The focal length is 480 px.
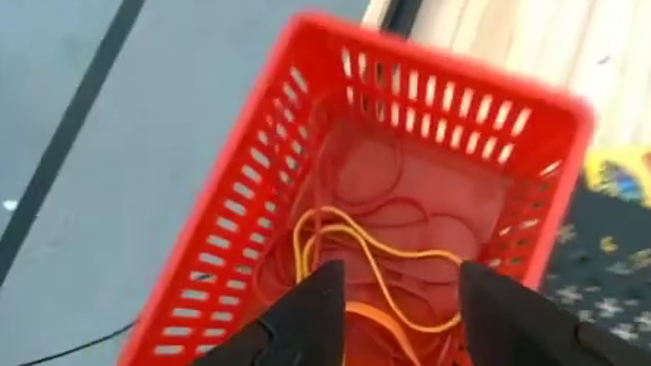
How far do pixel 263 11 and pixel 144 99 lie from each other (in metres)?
0.434

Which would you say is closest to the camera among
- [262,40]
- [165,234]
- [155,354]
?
[155,354]

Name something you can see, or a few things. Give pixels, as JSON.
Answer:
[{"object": "red plastic mesh basket", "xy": [274, 234]}]

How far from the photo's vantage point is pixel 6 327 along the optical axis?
4.378 feet

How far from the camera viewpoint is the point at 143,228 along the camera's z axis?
4.362 feet

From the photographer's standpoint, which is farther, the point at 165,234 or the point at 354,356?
the point at 165,234

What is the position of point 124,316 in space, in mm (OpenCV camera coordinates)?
(-525, 352, 1272)

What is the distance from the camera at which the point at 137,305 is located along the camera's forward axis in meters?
1.273

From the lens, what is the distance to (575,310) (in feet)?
0.607

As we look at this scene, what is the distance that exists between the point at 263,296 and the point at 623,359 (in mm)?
166

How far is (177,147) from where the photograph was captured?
1376mm

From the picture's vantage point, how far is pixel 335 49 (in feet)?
0.609

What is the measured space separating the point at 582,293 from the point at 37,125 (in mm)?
1640

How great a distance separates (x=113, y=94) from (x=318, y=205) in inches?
56.21

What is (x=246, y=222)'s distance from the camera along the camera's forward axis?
19.0cm

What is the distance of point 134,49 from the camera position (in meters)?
1.497

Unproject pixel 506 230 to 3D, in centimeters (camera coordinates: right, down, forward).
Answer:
(7.4, 1.9, 18.8)
